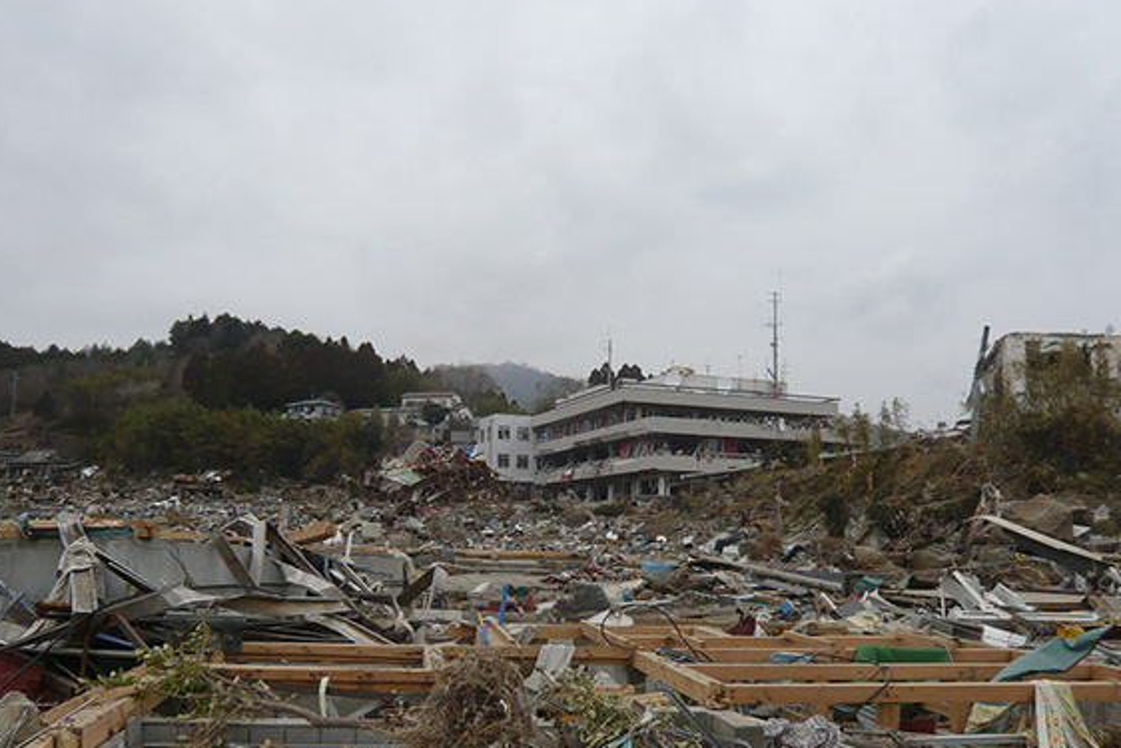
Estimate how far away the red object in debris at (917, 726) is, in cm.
534.4
